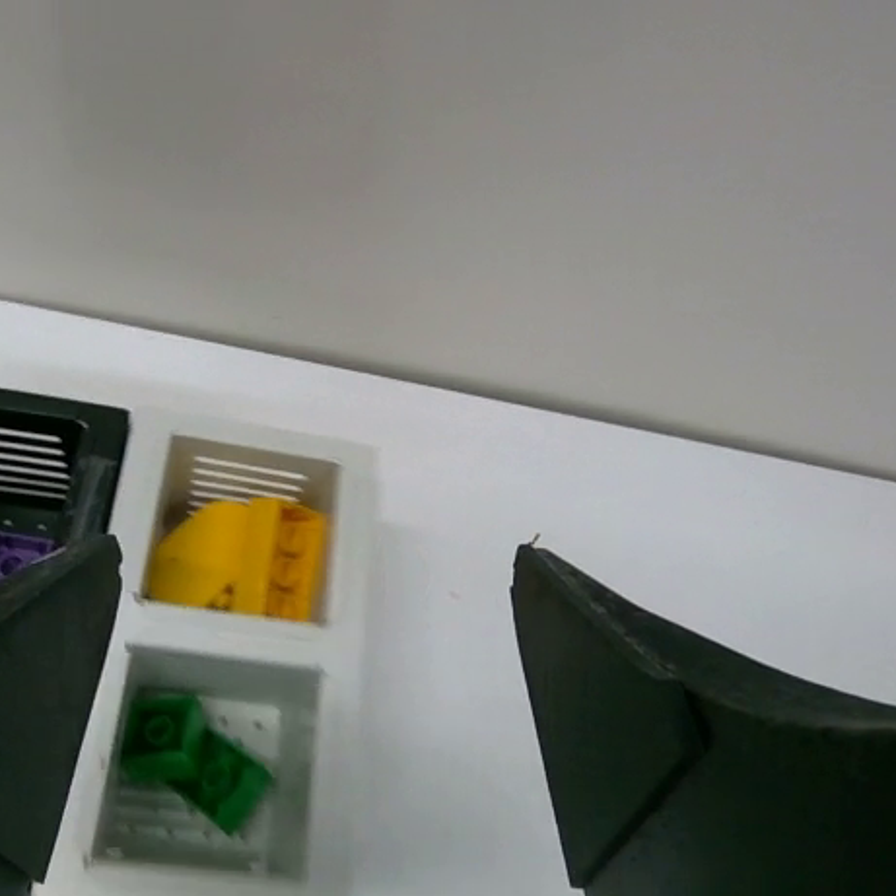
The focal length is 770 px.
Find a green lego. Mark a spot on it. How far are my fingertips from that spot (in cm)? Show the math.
Where the fingertips would meet: pixel (310, 559), depth ≈ 14.9 cm
Green lego: pixel (162, 737), depth ≈ 34.1 cm
Ahead = object depth − fingertip depth = 34.1 − 14.9 = 19.2 cm
Right of the fingertips ≈ -7.4 cm
Down from the fingertips ≈ 10.2 cm
Total distance = √(ahead² + right² + down²) = √(19.2² + (-7.4)² + 10.2²) = 23.0 cm
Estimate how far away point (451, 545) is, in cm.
47.8
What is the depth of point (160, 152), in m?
0.37
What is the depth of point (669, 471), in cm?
53.9
